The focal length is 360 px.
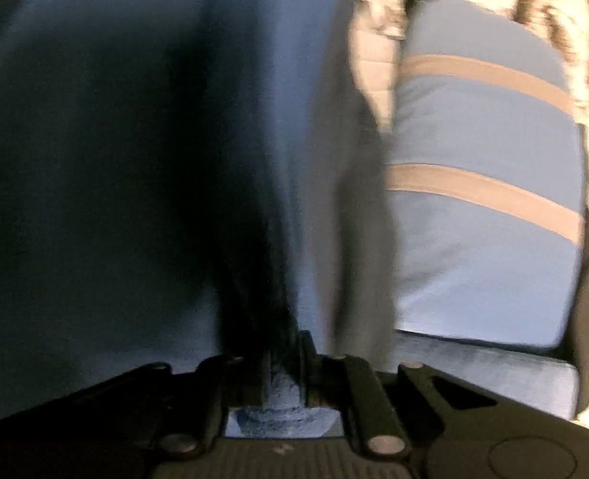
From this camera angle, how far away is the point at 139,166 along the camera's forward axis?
0.410 ft

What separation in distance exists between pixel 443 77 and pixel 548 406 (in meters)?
0.447

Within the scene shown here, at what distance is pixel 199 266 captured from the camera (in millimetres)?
137

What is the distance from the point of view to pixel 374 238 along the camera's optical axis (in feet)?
0.836

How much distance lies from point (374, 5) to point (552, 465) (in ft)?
1.826

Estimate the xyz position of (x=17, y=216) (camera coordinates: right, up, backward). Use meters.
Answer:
(-0.093, 0.009, -0.093)

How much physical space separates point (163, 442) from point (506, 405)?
0.230 feet

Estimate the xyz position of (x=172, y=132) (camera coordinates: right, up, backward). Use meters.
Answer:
(-0.046, 0.041, -0.125)

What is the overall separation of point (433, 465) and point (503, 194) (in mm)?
419

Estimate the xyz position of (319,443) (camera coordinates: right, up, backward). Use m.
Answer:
(0.005, -0.036, -0.056)

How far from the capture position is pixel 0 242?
88 millimetres

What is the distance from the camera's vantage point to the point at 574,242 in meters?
0.368

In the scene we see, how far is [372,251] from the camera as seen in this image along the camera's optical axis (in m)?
0.253

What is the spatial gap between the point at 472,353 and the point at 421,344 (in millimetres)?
63

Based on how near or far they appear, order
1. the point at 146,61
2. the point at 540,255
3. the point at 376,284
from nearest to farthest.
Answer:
1. the point at 146,61
2. the point at 376,284
3. the point at 540,255

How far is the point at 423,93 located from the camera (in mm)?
438

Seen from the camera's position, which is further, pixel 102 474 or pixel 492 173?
pixel 492 173

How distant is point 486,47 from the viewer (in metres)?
0.420

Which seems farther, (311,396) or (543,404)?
(543,404)

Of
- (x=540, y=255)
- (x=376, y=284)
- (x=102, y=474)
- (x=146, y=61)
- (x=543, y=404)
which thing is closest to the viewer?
(x=102, y=474)

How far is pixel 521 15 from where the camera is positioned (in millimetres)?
462

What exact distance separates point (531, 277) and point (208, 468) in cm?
44.2
